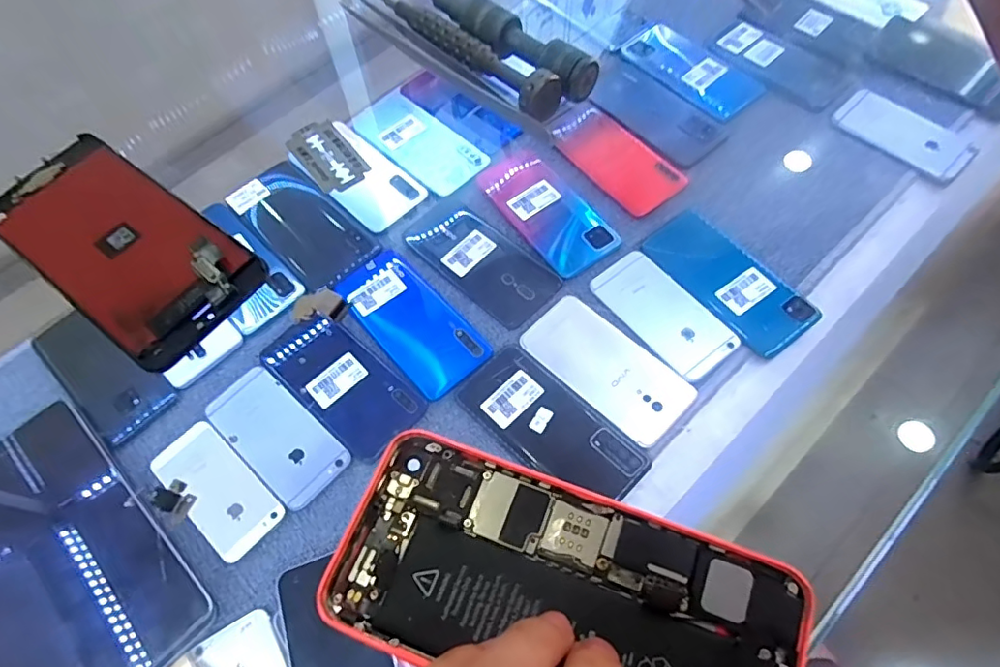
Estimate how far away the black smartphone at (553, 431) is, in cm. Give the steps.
Edge pixels: (478, 369), (627, 492)
Real size parallel to the image plane: about 16.3 cm
Apparent size = sqrt((627 - 478)^2 + (492 - 369)^2) = 193 px
Focal length: about 540 px
Distance from the camera = focal length * real size / apparent size = 540 * 16.3 / 193 = 45.6 cm
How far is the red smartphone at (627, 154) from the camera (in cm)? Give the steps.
Edge pixels: (559, 116), (666, 202)
Real size parallel to the image plane: about 14.6 cm
Apparent size = sqrt((666 - 559)^2 + (202 - 116)^2) = 137 px
Distance from the camera = focal length * real size / apparent size = 540 * 14.6 / 137 = 57.5 cm
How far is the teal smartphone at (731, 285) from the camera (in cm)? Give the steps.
Edge pixels: (667, 222), (796, 339)
Real size parallel to the image plane: about 16.3 cm
Apparent size = sqrt((796 - 667)^2 + (339 - 222)^2) = 174 px
Distance from the camera = focal length * real size / apparent size = 540 * 16.3 / 174 = 50.6 cm
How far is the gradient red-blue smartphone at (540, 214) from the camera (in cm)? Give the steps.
Edge pixels: (499, 161), (597, 262)
Real size parallel to the image plane: about 14.4 cm
Apparent size = sqrt((597 - 499)^2 + (262 - 161)^2) = 141 px
Distance from the camera = focal length * real size / apparent size = 540 * 14.4 / 141 = 55.1 cm
